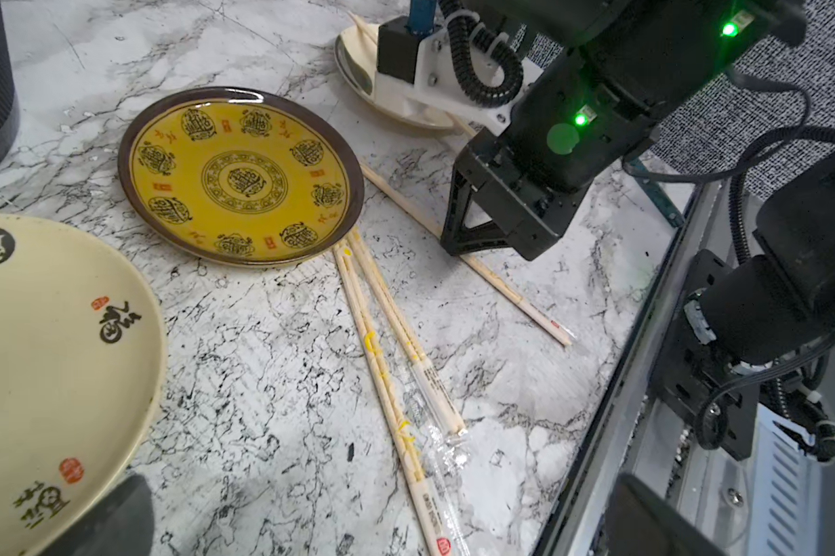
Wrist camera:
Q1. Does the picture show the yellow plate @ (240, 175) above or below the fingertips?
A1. The yellow plate @ (240, 175) appears above the fingertips in the picture.

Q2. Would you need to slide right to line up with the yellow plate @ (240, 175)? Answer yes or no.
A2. No.

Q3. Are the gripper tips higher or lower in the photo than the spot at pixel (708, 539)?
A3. In the photo, the gripper tips appear higher than the spot at pixel (708, 539).

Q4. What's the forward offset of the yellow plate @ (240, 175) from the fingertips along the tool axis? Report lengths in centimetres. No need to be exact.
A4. Still 22 cm.

